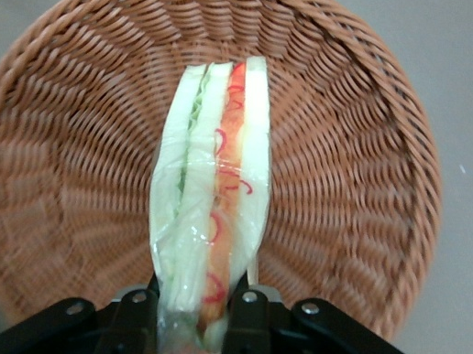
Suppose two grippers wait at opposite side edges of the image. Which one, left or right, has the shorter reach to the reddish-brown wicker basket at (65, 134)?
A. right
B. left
B
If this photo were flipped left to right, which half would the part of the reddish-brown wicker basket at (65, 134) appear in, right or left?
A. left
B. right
B
